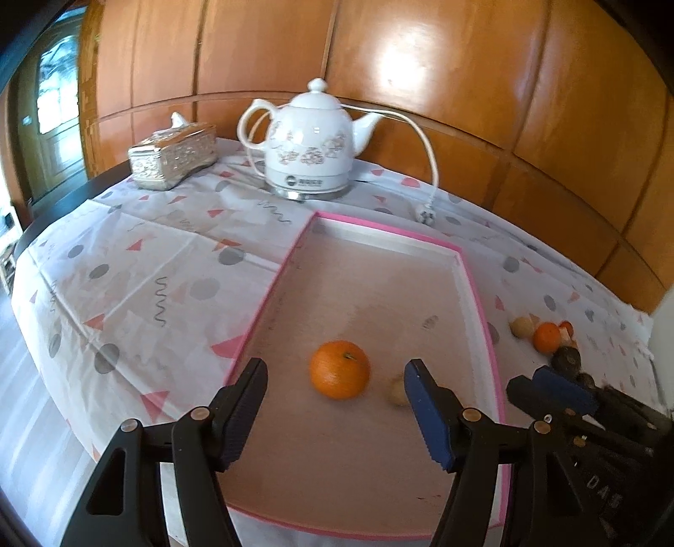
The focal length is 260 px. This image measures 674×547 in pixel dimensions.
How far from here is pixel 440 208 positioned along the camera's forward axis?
452 mm

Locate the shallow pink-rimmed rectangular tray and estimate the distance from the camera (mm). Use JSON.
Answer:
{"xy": [274, 292], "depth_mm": 207}

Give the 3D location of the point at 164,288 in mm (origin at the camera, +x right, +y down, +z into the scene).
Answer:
(-172, -4, 221)

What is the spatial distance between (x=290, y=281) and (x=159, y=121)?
2.620 feet

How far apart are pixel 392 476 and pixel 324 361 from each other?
0.299 ft

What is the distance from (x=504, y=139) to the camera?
1.149 feet

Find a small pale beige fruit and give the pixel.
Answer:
[398, 392]

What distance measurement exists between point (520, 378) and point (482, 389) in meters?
0.07

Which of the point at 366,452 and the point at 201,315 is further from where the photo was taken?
the point at 201,315

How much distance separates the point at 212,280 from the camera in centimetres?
23.9

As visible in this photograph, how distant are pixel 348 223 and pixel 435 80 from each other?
0.35 m

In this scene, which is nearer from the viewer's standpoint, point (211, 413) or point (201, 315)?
point (211, 413)

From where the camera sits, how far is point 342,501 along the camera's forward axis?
0.12 meters

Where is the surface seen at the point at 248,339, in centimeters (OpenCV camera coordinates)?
(-5.8, 3.1, 16.5)

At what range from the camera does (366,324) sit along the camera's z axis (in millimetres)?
223

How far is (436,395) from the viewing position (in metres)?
0.08

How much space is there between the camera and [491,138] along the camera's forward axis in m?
0.36

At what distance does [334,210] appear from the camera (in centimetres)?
35.4

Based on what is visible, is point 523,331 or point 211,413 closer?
point 211,413
